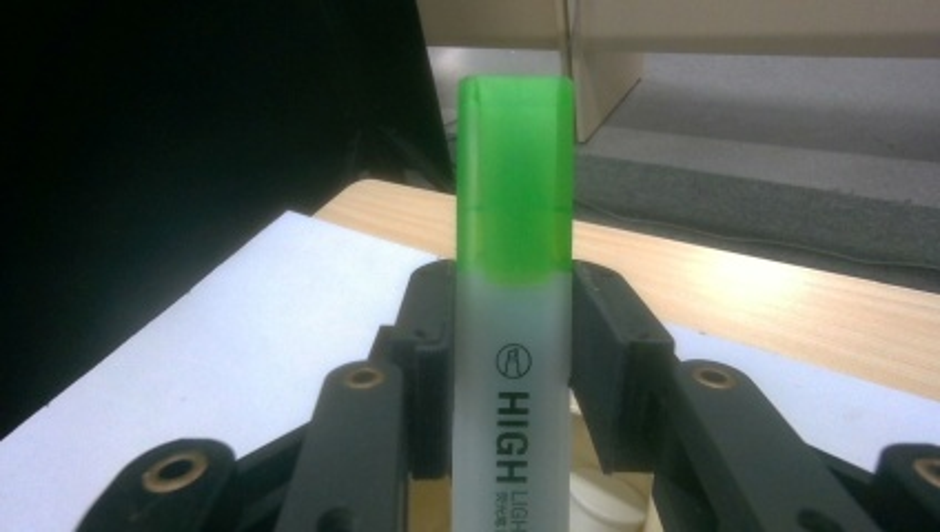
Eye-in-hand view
The breadth of the green cap is about 20 millimeters.
Lengthwise, the green cap comes in at around 35 millimeters.
